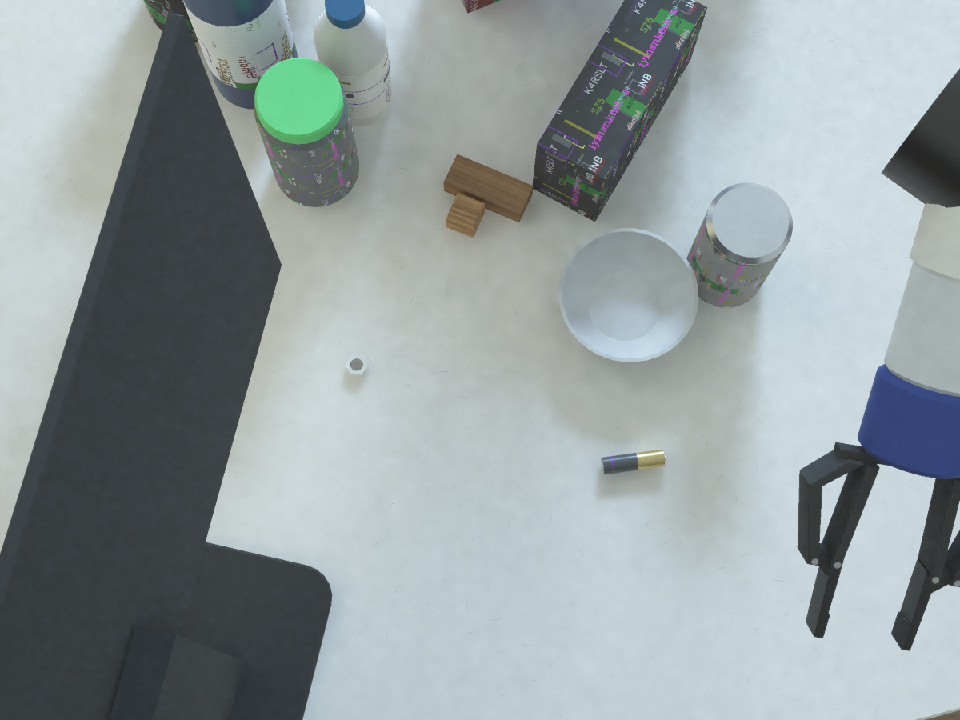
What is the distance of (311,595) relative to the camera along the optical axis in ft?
3.751

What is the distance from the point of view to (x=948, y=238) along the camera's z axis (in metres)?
0.847

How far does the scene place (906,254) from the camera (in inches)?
48.40

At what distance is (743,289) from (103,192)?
542 millimetres

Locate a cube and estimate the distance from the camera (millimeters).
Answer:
(465, 215), 1209 millimeters

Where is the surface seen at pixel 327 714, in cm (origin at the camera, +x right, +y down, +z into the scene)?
(-11.8, 27.4, 113.0)

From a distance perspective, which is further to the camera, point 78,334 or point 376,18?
point 376,18

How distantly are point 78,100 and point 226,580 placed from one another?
1.441 ft

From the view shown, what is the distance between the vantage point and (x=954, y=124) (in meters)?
0.818

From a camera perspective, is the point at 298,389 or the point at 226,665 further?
the point at 298,389

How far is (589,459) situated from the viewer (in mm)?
1183

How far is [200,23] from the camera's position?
3.688 ft

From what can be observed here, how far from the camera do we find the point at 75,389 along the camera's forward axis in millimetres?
669

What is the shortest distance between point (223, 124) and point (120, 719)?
0.352 metres

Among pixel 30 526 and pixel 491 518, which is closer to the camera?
pixel 30 526

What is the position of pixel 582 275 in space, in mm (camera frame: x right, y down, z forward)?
(84, -70, 1208)

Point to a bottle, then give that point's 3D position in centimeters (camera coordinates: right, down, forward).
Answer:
[357,57], at (-9.6, -23.7, 114.0)

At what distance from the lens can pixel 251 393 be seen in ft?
3.920

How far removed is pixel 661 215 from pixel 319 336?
1.003ft
